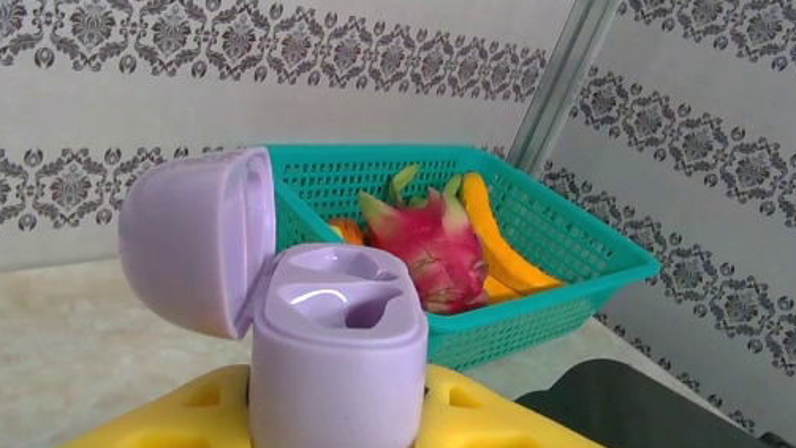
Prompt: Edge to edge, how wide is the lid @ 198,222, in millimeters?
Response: around 23 mm

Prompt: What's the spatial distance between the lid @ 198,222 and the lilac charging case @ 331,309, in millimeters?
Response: around 20 mm

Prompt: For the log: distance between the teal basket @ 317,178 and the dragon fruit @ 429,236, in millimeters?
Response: around 137 mm

